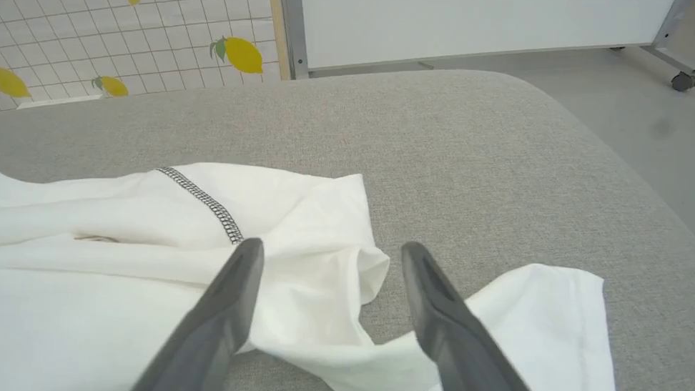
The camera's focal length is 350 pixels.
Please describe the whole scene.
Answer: A white piece of fabric, which looks like a garment with a dark stitched seam, lies loosely spread on a grey textured surface. Two dark gripper fingers reach in from the bottom of the view. Behind the surface are a white panel on wheels and a white gridded covering with yellow lemons on it.
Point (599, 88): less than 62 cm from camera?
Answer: no
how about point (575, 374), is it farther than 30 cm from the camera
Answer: no
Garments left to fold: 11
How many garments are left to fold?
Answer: 11 garments
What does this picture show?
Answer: It shows a gripper's two dark fingers over a crumpled white piece of fabric on a grey surface.
